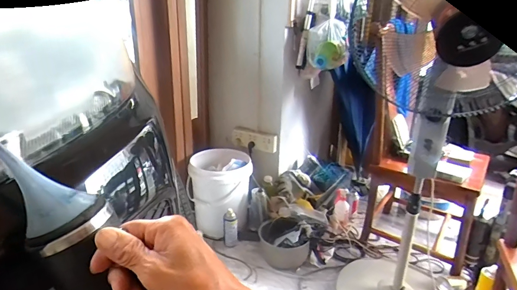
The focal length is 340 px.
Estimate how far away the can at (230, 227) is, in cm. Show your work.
Edges: (230, 208), (230, 247)
True span: about 17.9 cm
Apparent span = 247 - 208 = 39 px
Distance from the camera = focal length * true span / apparent span = 340 * 17.9 / 39 = 156.1 cm
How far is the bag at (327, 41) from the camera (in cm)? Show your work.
Edges: (328, 19), (327, 70)
True span: about 22.3 cm
Apparent span = sqrt((328 - 327)^2 + (70 - 19)^2) = 51 px
Distance from the camera = focal length * true span / apparent span = 340 * 22.3 / 51 = 148.7 cm
